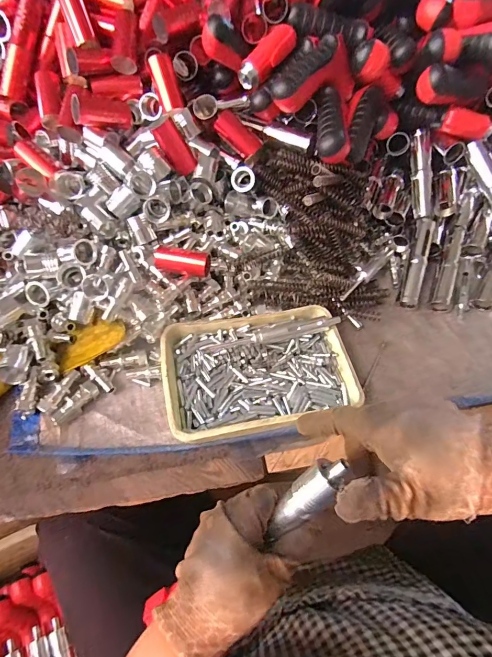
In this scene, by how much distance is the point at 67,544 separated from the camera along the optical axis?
0.434 metres

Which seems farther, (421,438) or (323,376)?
(323,376)

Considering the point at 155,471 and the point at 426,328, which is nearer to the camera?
the point at 155,471

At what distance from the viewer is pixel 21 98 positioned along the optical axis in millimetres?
478

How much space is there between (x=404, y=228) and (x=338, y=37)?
25.2 centimetres

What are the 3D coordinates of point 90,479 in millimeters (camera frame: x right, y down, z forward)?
(-152, 148, 360)

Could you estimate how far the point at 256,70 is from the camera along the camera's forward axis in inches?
17.67

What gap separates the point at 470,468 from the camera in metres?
0.243

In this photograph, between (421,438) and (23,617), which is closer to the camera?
(421,438)

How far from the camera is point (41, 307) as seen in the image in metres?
0.418

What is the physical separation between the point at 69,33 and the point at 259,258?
1.157ft

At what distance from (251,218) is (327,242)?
0.366ft

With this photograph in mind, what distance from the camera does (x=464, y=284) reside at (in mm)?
522

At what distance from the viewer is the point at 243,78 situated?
1.504 feet

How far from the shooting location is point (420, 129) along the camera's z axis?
51.8 cm

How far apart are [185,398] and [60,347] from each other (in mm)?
171

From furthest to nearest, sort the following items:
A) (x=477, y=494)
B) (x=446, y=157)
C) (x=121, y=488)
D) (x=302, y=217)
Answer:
1. (x=446, y=157)
2. (x=302, y=217)
3. (x=121, y=488)
4. (x=477, y=494)

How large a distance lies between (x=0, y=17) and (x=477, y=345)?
2.424 ft

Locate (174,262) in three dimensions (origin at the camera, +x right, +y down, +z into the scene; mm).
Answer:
(-83, -77, 429)

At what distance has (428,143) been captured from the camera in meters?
0.522

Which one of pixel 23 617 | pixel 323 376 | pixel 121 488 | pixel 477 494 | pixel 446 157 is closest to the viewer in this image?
pixel 477 494

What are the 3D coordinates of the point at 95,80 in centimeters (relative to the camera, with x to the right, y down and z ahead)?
(-19.0, -31.1, 46.4)

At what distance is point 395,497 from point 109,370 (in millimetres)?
319
